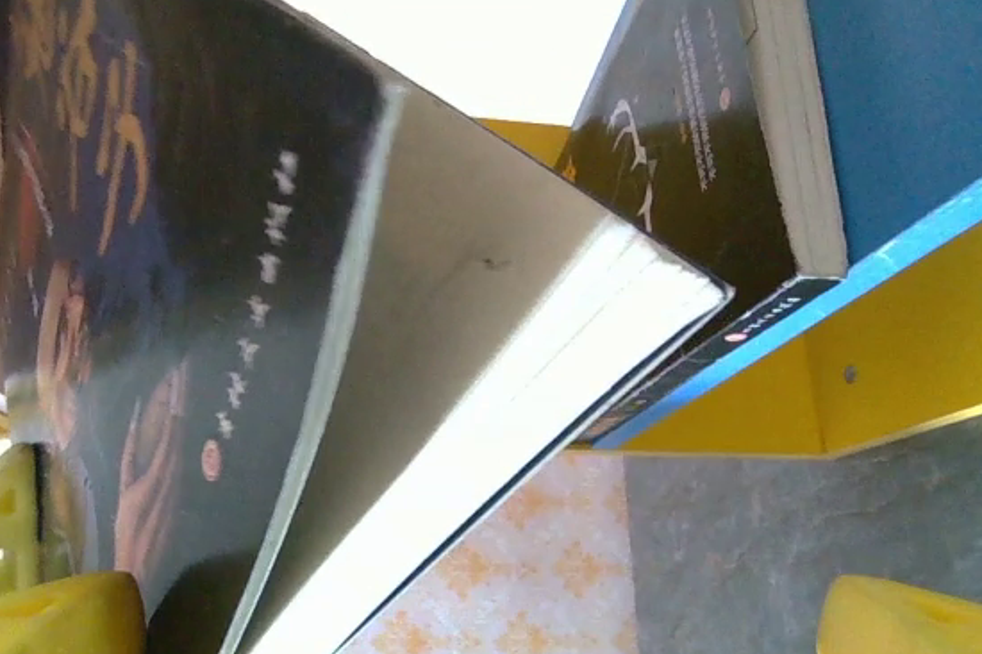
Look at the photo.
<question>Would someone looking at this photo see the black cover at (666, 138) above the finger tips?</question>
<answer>yes</answer>
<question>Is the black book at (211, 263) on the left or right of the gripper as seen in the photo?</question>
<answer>left</answer>
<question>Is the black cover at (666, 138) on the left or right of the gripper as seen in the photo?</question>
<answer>right</answer>
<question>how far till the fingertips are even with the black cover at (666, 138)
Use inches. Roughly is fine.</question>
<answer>about 7 inches</answer>
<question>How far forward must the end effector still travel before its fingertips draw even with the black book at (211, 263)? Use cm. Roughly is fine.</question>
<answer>about 2 centimeters</answer>
